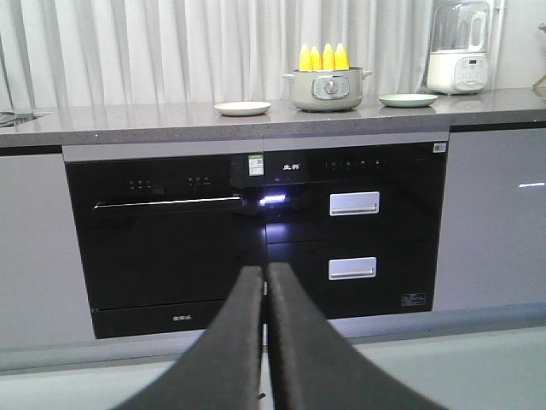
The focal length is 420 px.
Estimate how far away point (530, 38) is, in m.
1.884
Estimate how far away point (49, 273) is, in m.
1.342
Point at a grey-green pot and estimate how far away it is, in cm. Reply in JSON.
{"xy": [328, 90], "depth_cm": 135.3}
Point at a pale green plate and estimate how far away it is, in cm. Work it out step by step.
Location: (408, 100)
Endpoints: (380, 100), (435, 100)
Span in the image = 435 - 380 = 55 px
Physical span ~ 17.9 cm
Distance from the camera = focal length * physical span / span in the image = 420 * 17.9 / 55 = 136.7 cm
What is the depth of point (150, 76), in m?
1.807
